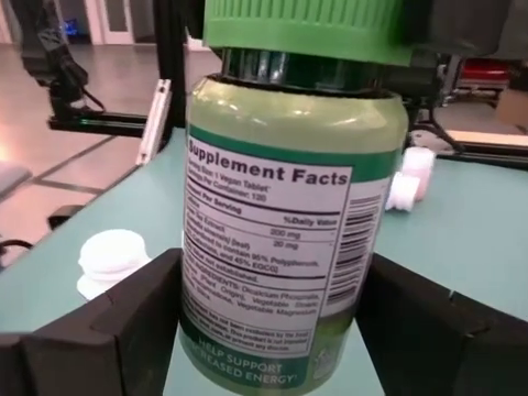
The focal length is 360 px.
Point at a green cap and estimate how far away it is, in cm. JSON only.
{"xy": [342, 29], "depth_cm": 6.0}
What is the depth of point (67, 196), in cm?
202.4
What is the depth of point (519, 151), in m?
0.52
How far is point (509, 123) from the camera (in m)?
2.82
